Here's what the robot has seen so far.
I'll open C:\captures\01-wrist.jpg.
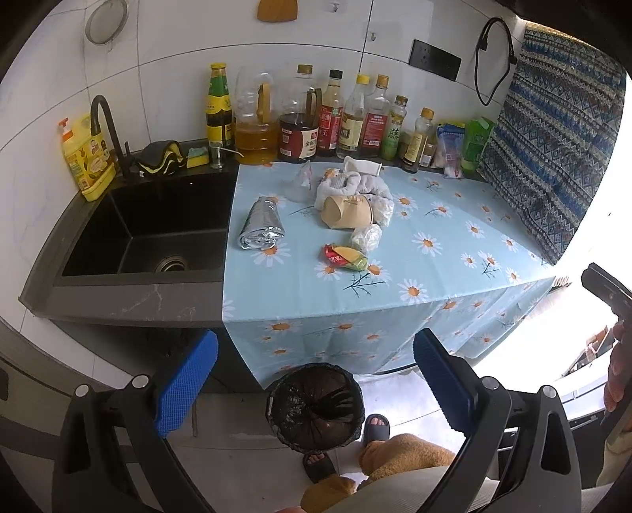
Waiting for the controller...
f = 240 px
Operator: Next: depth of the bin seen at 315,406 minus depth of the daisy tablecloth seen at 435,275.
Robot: Approximately 25.1 centimeters.
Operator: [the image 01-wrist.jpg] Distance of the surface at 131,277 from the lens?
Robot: Approximately 32.9 centimeters.
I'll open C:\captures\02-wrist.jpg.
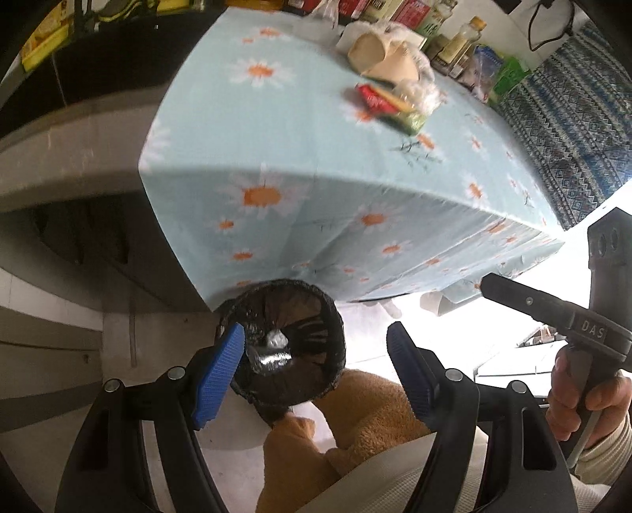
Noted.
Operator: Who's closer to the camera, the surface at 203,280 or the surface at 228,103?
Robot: The surface at 228,103.
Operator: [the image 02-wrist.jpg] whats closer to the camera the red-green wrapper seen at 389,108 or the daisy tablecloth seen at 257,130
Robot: The daisy tablecloth.
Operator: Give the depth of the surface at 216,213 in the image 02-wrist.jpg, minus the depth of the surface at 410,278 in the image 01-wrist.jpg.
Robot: -22.1 centimeters.
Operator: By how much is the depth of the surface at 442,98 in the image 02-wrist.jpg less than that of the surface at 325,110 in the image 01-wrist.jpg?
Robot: 22.6 centimeters.
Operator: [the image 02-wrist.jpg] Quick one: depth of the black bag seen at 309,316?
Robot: Approximately 52.8 centimeters.
